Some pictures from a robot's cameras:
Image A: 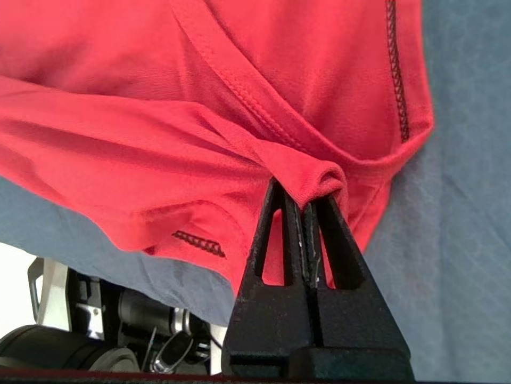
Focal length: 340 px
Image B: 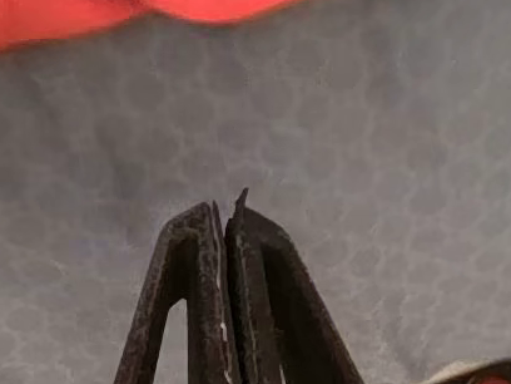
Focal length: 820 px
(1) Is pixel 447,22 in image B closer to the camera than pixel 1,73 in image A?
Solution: yes
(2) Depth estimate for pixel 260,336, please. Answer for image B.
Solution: about 105 mm
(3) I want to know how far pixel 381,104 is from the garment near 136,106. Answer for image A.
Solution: about 113 mm
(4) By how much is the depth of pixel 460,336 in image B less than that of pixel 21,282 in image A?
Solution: 937 mm
